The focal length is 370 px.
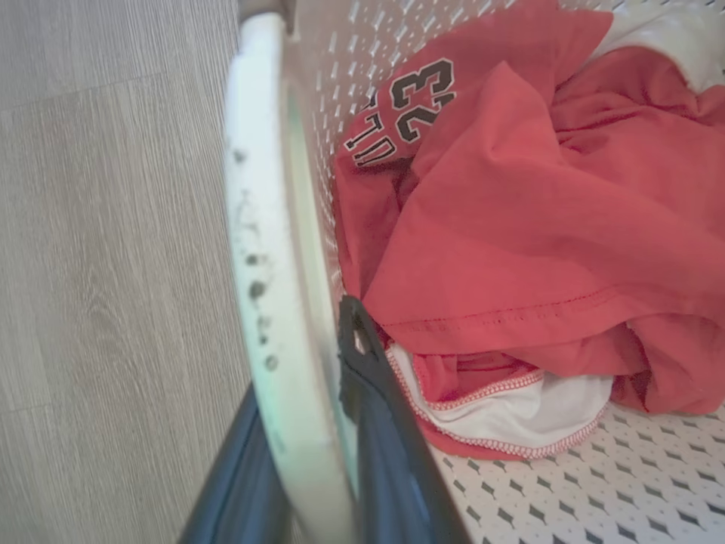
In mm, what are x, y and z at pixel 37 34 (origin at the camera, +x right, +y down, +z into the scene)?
(-369, -270, 367)

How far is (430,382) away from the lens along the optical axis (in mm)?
163

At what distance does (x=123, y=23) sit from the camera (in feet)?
1.228

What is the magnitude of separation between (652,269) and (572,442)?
0.292ft

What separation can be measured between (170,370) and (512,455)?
1.069 feet

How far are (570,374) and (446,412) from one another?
0.058 m

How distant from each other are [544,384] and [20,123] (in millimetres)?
537

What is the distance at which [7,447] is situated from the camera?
35.3 cm

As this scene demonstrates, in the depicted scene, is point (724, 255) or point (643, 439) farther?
point (643, 439)

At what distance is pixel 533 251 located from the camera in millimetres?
144

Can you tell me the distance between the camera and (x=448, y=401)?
0.164 metres

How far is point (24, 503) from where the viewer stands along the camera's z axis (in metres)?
0.356

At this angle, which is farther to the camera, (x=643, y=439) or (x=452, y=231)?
(x=643, y=439)

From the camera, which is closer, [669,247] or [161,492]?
[669,247]

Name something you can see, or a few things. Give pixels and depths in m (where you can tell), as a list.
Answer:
- red garment [572,226]: 0.132 m
- white side handle [265,248]

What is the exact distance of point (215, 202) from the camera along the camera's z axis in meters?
0.369

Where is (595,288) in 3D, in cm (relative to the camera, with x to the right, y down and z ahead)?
(9.0, 0.6, 14.8)

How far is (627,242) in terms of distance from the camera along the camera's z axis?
13.4 centimetres
